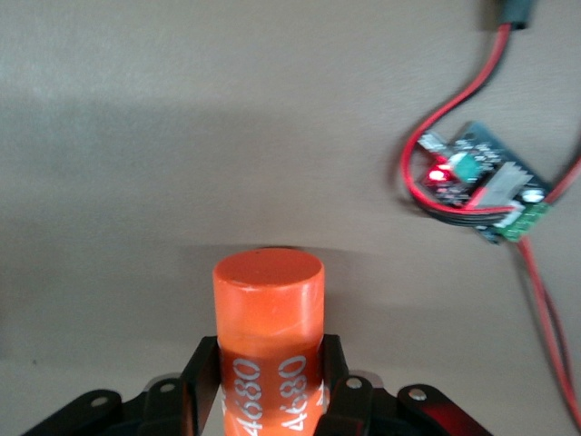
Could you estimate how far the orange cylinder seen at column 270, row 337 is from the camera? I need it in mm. 128mm.
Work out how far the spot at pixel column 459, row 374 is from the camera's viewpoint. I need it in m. 0.188m.
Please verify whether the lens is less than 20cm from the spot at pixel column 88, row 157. Yes.
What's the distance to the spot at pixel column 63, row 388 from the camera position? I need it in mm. 197mm.
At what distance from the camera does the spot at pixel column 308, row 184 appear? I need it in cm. 16.3cm.
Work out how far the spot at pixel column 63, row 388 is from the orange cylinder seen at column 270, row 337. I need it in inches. 5.9in.
